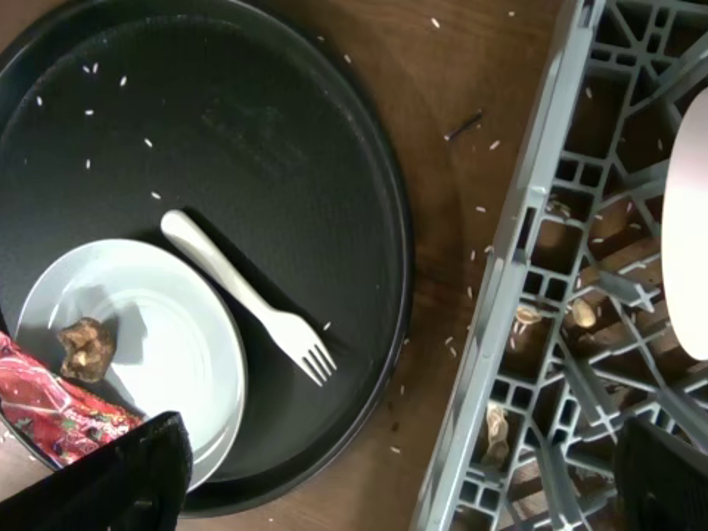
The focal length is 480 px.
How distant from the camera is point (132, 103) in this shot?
1.164 feet

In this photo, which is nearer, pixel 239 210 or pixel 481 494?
pixel 481 494

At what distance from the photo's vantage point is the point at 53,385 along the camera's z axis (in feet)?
1.186

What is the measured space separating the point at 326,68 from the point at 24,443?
0.379 meters

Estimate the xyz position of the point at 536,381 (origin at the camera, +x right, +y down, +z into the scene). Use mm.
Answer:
(108, 68, 274)

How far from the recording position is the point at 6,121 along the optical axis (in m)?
0.383

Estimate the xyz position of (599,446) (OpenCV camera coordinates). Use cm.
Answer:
(14.6, 10.7, 27.1)

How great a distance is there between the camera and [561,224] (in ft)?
0.896

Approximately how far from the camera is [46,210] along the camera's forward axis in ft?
1.255

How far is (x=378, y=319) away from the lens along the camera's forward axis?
31.1 centimetres

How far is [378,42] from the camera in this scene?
0.304m

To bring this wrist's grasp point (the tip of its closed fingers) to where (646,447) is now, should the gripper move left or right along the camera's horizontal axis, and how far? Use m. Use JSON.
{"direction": "right", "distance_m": 0.043}

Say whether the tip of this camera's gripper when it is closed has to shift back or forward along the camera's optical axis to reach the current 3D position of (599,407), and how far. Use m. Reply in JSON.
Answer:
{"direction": "forward", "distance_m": 0.103}

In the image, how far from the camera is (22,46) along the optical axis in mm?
358

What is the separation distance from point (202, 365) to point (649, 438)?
314 millimetres

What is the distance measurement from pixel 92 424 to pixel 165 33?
28.6 cm

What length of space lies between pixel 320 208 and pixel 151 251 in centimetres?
12.6

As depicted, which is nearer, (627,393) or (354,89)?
(627,393)

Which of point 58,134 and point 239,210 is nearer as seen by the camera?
point 239,210

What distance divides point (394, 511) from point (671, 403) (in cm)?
18.8

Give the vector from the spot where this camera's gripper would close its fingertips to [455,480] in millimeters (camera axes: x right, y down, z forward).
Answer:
(37, 60, 113)

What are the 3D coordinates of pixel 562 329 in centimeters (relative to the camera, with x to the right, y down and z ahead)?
(12.6, 3.9, 27.8)

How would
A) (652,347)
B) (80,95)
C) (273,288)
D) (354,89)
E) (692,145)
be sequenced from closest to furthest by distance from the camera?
1. (692,145)
2. (652,347)
3. (354,89)
4. (273,288)
5. (80,95)

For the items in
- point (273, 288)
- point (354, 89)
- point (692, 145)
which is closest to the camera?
point (692, 145)

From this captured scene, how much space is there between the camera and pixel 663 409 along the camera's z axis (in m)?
0.249

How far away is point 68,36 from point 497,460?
415 millimetres

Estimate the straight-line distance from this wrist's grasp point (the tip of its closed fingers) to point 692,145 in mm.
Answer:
158
